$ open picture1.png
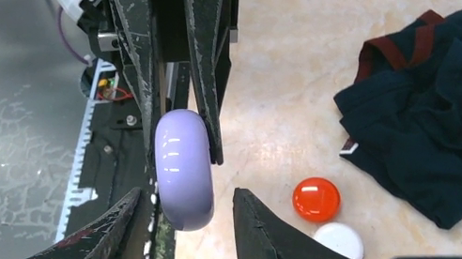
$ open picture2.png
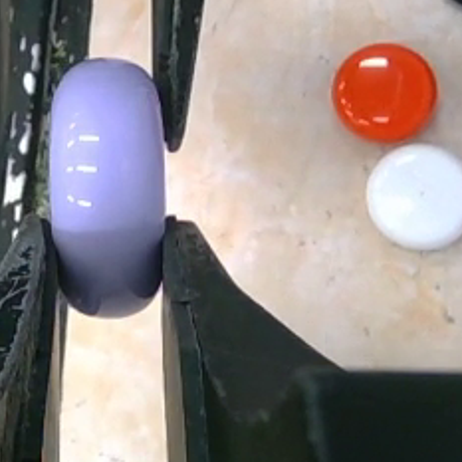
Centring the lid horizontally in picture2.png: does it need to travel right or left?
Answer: Left
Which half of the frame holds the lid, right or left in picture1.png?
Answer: Right
